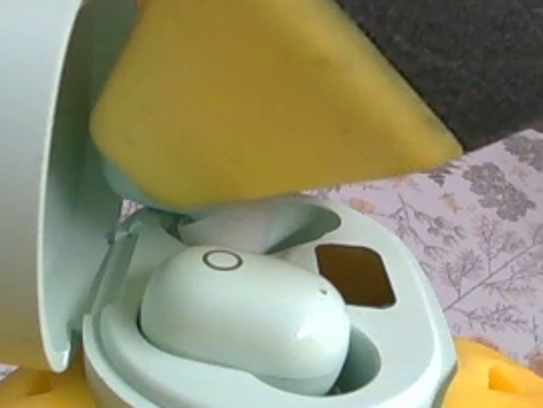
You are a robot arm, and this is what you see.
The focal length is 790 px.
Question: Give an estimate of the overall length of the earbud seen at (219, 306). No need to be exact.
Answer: 1 inch

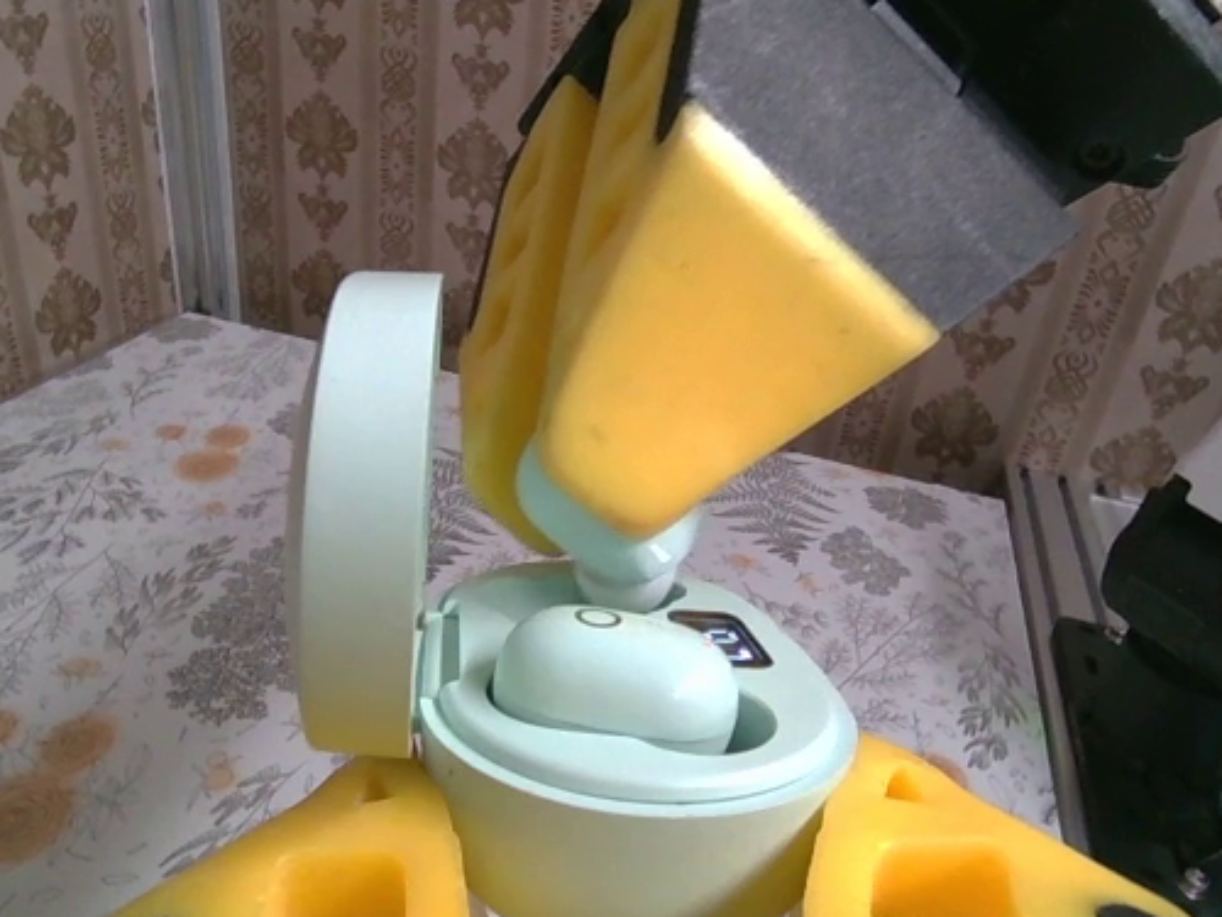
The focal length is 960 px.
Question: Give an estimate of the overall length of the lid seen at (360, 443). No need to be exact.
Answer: 2 inches

